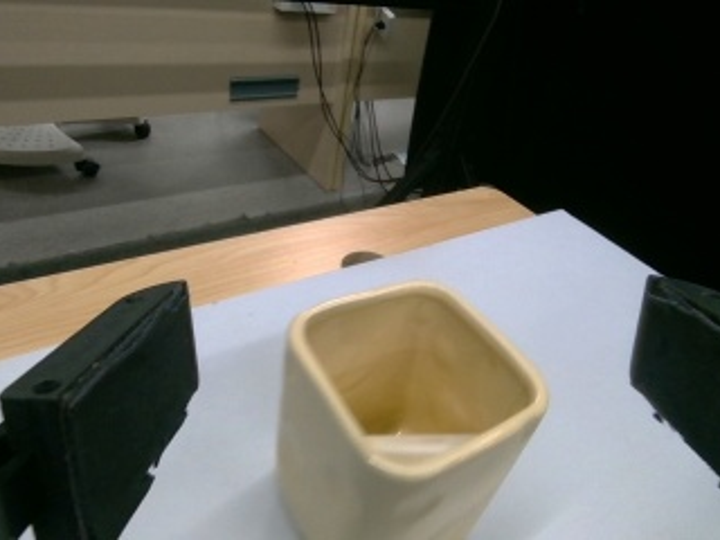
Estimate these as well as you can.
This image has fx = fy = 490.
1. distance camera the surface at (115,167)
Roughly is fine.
1.7 m
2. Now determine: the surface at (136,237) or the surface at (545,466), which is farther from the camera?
the surface at (136,237)
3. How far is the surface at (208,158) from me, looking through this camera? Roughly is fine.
1.8 m
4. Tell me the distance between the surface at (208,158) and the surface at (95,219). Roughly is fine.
0.5 m
